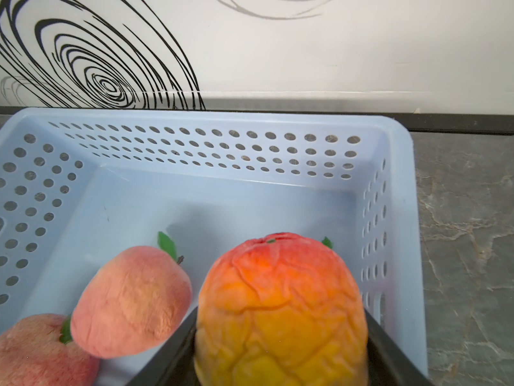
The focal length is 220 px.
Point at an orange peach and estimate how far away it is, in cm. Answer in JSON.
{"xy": [282, 325], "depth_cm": 6.1}
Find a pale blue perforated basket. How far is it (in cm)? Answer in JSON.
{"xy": [89, 179], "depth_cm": 25.7}
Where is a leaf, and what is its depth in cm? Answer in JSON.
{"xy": [64, 336], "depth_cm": 16.0}
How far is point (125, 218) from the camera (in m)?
0.23
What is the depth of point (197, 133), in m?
0.18
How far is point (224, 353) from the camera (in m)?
0.06
